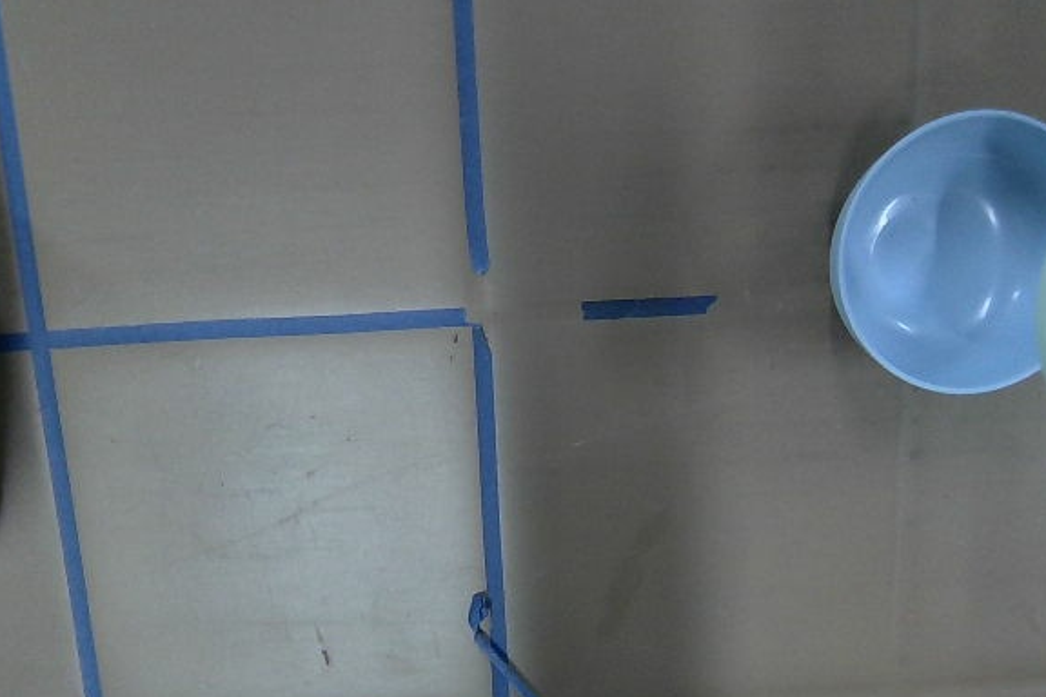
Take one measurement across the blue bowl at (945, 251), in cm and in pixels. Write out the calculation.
Physical span ≈ 13.5 cm
Opposite edges: (910, 384), (996, 109)
Apparent span = √((996 - 910)² + (384 - 109)²) = 288 px
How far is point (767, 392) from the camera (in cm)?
47.4
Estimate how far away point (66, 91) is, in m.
0.43
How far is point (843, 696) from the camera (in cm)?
50.9
